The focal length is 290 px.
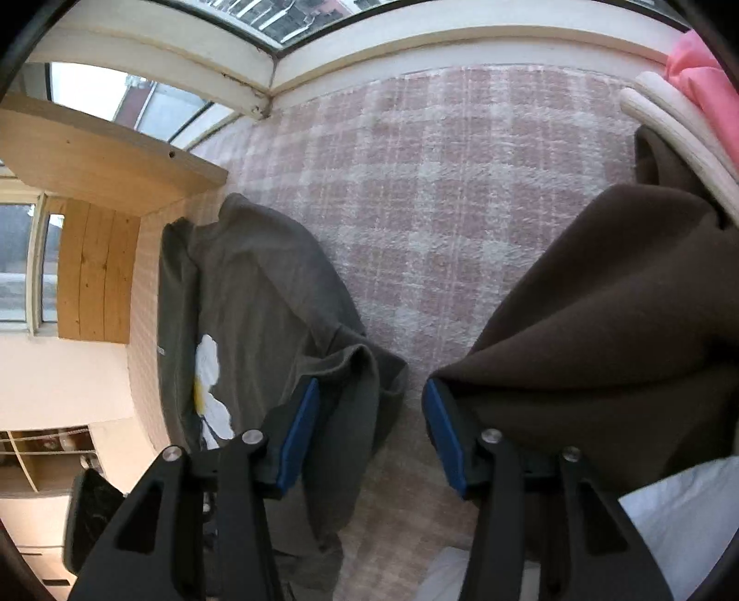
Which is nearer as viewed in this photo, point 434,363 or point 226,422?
point 434,363

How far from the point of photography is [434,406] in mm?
102

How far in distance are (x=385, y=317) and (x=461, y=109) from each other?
141 millimetres

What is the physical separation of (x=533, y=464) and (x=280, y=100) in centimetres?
34.5

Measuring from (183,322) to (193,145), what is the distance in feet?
0.971

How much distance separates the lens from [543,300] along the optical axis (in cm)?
10.1

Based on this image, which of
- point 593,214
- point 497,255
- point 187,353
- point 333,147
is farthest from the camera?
point 187,353

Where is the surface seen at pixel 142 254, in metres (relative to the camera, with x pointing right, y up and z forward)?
(-0.515, 0.123, 0.481)

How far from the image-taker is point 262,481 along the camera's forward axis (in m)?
0.064

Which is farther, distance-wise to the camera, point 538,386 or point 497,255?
point 497,255

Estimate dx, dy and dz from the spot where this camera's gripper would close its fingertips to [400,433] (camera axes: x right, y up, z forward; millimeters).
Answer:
(16, -36, 26)

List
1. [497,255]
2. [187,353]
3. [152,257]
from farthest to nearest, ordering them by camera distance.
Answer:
[152,257], [187,353], [497,255]

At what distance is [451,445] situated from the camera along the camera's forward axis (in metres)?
0.080

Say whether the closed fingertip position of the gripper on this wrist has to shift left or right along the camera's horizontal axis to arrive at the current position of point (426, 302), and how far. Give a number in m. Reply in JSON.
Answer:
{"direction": "right", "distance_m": 0.029}

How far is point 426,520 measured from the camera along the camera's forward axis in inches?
5.57

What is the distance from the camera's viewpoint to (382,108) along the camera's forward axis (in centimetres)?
16.9

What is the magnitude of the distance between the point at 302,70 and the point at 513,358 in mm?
293

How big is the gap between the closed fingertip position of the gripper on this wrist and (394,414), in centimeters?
3.5

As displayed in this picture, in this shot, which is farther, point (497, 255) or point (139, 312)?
point (139, 312)

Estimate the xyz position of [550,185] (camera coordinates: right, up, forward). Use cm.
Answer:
(9.4, 6.4, 11.6)

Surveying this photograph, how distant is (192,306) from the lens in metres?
0.269

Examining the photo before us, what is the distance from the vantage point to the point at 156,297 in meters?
0.390

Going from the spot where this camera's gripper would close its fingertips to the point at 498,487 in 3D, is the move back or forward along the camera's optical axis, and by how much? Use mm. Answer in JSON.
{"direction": "back", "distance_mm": 72}

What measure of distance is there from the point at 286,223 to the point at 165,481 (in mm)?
171

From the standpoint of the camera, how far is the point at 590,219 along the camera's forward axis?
0.082 metres

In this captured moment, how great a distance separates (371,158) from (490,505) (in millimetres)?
196

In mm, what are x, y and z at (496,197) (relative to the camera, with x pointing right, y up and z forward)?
(67, 60, 133)
